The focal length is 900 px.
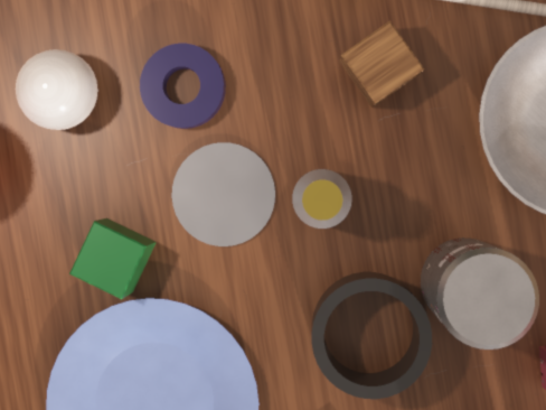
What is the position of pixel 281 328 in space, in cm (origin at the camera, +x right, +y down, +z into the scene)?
(0.7, 10.6, 77.3)

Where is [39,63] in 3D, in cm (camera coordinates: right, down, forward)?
(-18.8, -11.4, 71.4)

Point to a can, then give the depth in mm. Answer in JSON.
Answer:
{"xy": [480, 292], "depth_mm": 655}

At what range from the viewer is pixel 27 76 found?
0.713 metres

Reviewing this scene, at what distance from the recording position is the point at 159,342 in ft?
2.540

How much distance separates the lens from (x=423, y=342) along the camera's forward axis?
0.720 m

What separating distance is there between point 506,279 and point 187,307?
0.265m

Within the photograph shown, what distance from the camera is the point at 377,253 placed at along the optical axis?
0.767 metres

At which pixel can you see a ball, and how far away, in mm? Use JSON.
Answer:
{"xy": [56, 90], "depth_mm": 709}

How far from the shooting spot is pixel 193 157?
0.767 meters

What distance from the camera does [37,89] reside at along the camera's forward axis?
2.326 feet

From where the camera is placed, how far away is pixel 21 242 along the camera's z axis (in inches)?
30.75

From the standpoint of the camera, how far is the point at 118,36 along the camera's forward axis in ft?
2.529
